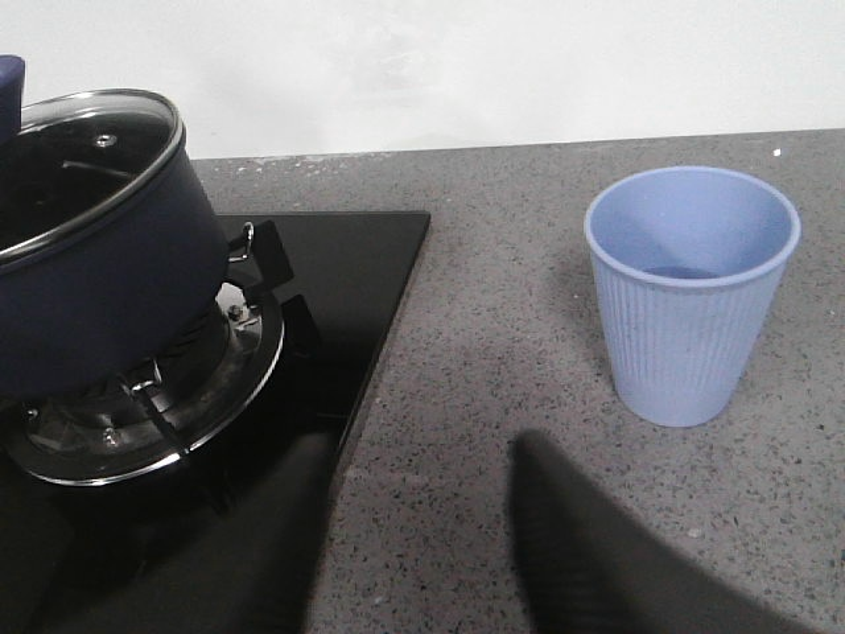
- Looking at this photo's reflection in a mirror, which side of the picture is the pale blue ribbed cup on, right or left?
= left
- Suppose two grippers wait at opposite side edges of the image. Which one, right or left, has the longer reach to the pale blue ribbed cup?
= left
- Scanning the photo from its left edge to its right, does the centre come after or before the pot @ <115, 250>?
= after
